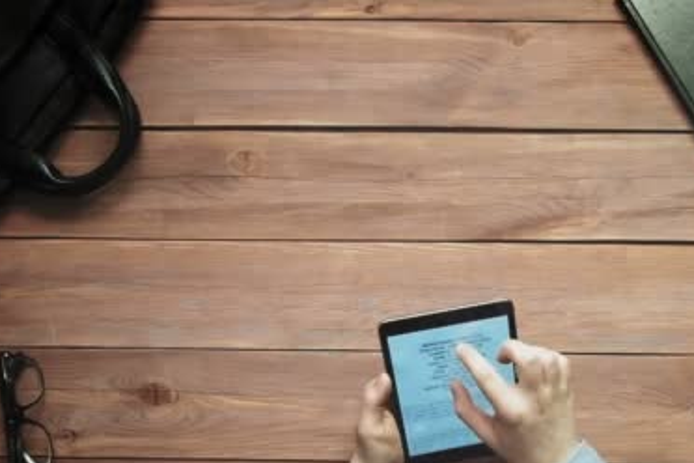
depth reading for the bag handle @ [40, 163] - 1.06 m.
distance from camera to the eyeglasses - 1.09 m.
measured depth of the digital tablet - 1.04 m.
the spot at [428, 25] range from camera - 1.11 m.
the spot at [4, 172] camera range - 1.07 m.
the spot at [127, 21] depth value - 1.10 m.
